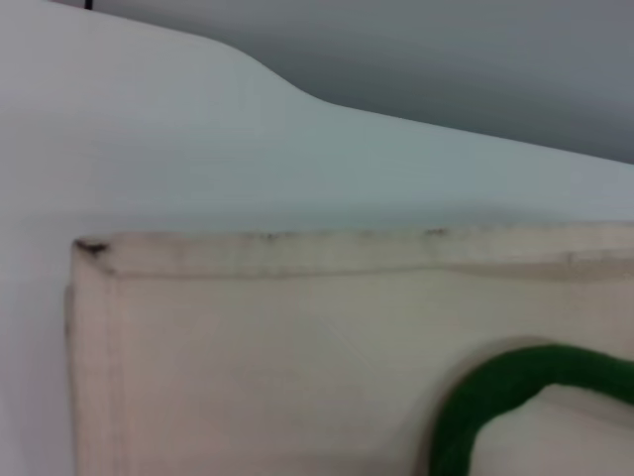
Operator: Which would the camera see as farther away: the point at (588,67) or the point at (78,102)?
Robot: It would be the point at (588,67).
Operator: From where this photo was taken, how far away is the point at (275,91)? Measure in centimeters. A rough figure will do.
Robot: Around 32 cm.
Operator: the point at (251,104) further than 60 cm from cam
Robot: no
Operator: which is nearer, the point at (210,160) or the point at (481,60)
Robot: It looks like the point at (210,160) is nearer.
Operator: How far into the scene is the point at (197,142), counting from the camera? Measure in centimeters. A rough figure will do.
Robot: That's 29 cm.
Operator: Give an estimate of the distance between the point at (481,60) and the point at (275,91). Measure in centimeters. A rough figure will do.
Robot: It's about 13 cm.
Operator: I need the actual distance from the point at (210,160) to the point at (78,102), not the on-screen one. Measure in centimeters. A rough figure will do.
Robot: My estimate is 6 cm.
